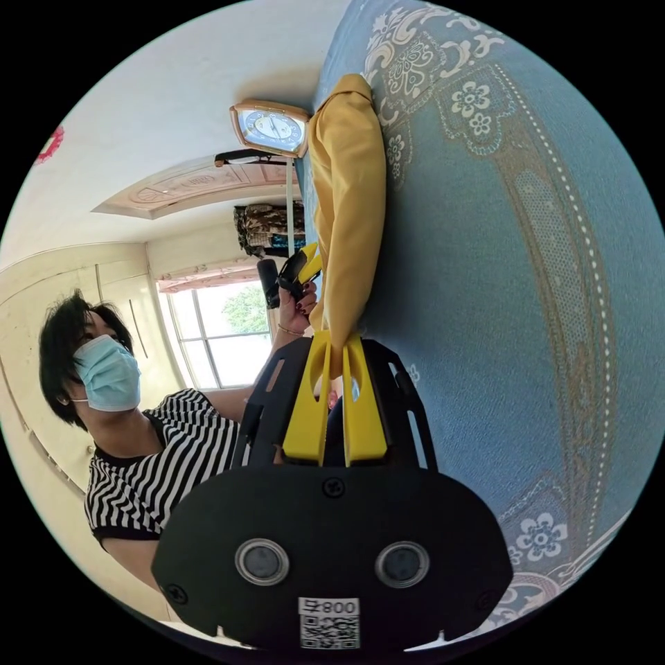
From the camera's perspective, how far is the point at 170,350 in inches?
125.74

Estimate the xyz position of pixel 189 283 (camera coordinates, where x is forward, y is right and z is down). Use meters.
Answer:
(2.814, -2.608, -0.984)

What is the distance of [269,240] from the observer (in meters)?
2.204

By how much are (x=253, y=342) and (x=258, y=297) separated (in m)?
0.956

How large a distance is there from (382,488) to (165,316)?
14.777 feet

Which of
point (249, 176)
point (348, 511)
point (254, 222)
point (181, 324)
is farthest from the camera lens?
point (181, 324)

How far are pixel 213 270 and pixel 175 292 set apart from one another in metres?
0.904

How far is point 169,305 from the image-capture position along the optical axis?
2.951 meters

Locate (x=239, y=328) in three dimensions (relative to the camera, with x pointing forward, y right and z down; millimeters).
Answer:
(3533, -1879, -198)

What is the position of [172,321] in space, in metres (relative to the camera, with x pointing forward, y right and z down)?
(3.094, -3.275, -0.356)

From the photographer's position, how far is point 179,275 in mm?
2657

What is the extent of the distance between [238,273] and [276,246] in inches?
36.37

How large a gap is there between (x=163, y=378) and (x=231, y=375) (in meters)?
1.506

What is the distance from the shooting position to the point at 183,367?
3.532 metres

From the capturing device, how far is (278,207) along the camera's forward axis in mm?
2004

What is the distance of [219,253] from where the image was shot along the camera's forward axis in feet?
8.931

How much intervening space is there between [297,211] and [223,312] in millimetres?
2384

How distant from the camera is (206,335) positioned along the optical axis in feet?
11.319

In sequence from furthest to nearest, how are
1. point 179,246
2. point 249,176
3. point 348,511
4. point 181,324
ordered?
point 181,324 > point 179,246 > point 249,176 > point 348,511

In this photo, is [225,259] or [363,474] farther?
[225,259]

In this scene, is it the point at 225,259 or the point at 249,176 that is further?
the point at 225,259

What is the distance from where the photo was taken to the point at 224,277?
2883 mm
